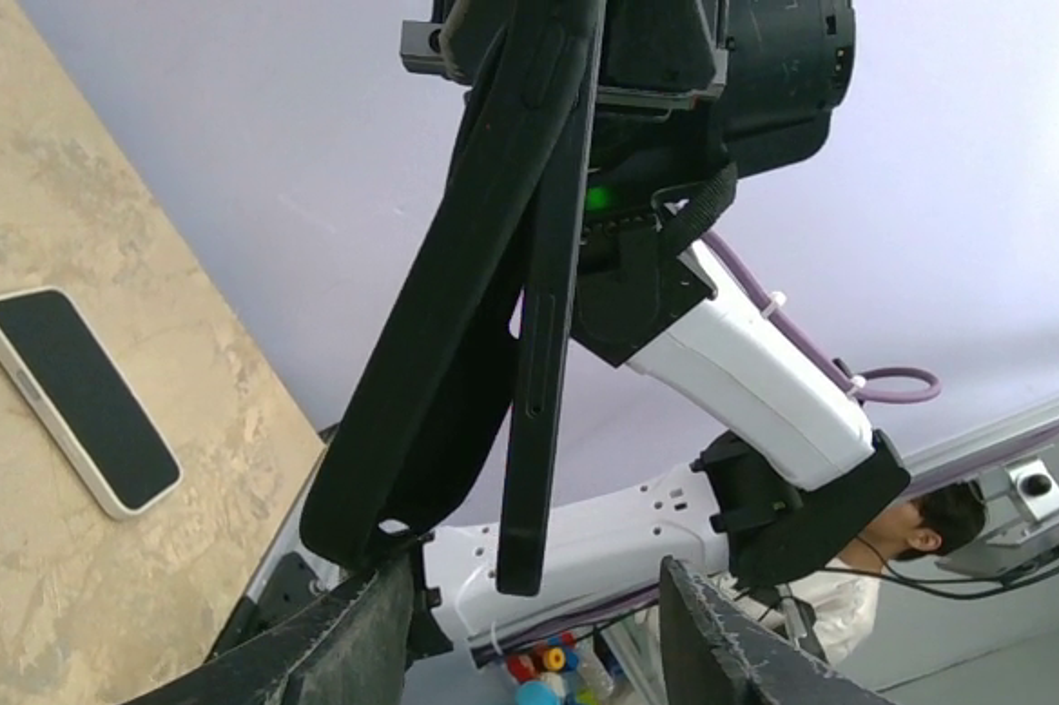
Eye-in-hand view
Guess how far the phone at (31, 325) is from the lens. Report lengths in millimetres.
469 millimetres

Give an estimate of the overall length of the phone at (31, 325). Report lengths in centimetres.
15.2 centimetres

